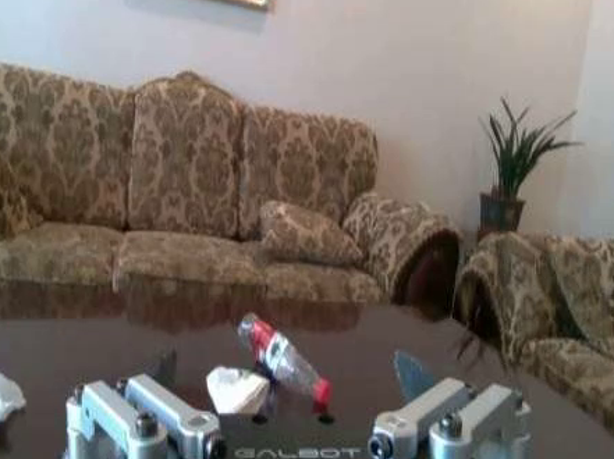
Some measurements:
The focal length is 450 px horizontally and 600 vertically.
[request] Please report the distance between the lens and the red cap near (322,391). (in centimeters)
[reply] Close to 89.0 centimeters.
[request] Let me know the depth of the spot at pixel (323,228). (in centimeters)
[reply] The spot at pixel (323,228) sits about 200.9 centimeters away.
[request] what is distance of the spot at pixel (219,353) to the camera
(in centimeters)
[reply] The spot at pixel (219,353) sits about 100.8 centimeters away.
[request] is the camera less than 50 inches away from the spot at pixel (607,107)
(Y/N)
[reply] N.
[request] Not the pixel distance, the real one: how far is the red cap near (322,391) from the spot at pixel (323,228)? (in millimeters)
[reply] Close to 1145 millimeters.
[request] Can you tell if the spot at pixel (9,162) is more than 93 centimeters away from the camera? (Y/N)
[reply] Y.
